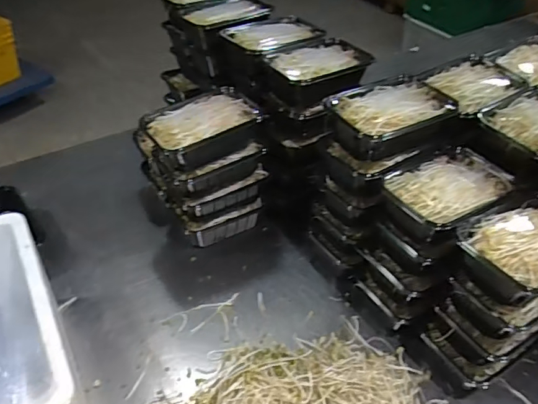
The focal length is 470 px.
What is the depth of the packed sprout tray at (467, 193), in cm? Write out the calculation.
Edge pixels: (416, 240), (535, 174)
Physical size ≈ 19.2 cm
Size in the image = √((535 - 416)² + (240 - 174)²) = 136 px
Depth = focal length × physical size / size in the image = 470 × 19.2 / 136 = 66.4 cm
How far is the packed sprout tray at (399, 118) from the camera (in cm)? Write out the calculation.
Edge pixels: (334, 138), (456, 101)
Physical size ≈ 19.1 cm
Size in the image = √((456 - 334)² + (138 - 101)²) = 127 px
Depth = focal length × physical size / size in the image = 470 × 19.1 / 127 = 70.7 cm
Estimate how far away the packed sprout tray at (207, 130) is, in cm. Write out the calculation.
Edge pixels: (155, 147), (258, 108)
Physical size ≈ 18.4 cm
Size in the image = √((258 - 155)² + (147 - 108)²) = 110 px
Depth = focal length × physical size / size in the image = 470 × 18.4 / 110 = 78.6 cm
